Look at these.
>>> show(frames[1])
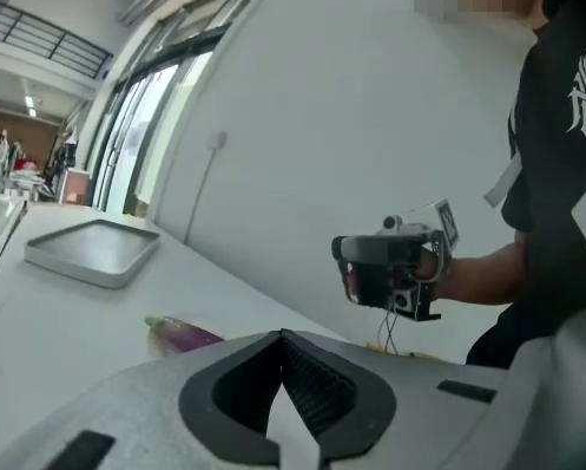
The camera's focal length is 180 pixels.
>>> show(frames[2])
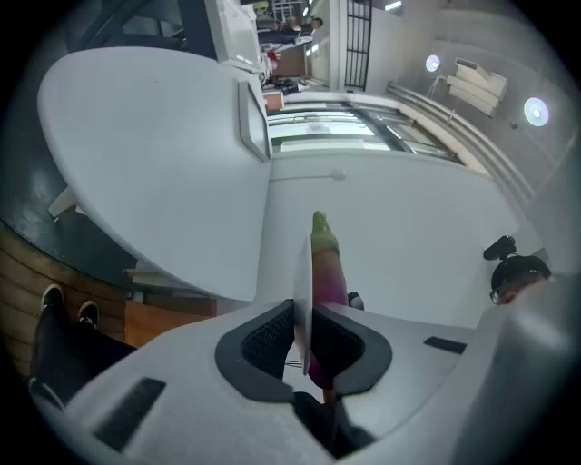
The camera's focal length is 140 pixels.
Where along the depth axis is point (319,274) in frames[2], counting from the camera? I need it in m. 0.116 m.
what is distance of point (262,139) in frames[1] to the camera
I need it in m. Point (262,139) in frames[1] sits about 0.762 m away.
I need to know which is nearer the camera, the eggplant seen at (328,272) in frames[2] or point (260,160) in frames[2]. The nearer one is the eggplant seen at (328,272) in frames[2].
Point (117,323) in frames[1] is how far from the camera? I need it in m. It's 0.190 m away.
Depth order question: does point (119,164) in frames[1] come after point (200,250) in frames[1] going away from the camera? Yep.
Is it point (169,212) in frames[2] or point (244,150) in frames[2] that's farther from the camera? point (244,150) in frames[2]
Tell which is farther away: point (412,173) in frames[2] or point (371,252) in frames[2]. The more distant is point (412,173) in frames[2].
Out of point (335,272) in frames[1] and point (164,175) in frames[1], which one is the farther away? Point (164,175) in frames[1] is more distant.
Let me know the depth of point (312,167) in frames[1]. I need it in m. I'd estimate 0.720 m.
